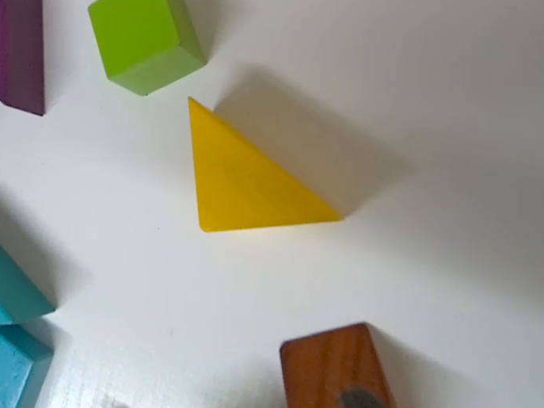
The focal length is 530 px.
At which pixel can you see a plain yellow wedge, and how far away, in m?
(250, 175), 0.173 m

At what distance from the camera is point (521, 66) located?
0.627 ft

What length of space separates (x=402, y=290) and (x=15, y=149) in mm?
158

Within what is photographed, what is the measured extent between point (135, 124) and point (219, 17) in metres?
0.052

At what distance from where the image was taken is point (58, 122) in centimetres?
21.4

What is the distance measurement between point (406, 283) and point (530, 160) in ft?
0.163

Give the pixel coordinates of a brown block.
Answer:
(321, 396)

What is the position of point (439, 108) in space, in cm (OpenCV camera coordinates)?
(5.1, -3.0, 19.4)

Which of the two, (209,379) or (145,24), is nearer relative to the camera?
(145,24)

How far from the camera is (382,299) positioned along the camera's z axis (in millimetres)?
195

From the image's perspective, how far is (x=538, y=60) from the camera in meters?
0.191

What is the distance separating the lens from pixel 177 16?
7.20 inches

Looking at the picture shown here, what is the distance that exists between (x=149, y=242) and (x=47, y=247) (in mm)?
46

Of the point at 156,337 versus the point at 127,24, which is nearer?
the point at 127,24

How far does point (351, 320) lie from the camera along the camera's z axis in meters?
0.196

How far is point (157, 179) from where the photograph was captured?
20.7cm

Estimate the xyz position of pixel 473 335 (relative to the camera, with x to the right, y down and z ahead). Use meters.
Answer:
(0.056, 0.035, 0.192)

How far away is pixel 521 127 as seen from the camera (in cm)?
19.1
